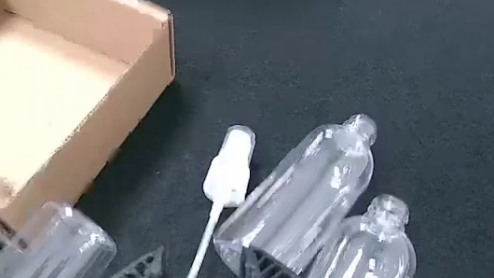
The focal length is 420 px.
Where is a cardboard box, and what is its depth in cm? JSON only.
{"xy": [53, 90], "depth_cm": 26.8}
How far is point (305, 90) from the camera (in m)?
0.265
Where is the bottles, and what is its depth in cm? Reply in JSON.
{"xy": [306, 193], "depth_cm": 20.3}
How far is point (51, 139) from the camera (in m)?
0.251
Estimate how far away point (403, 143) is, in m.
0.248
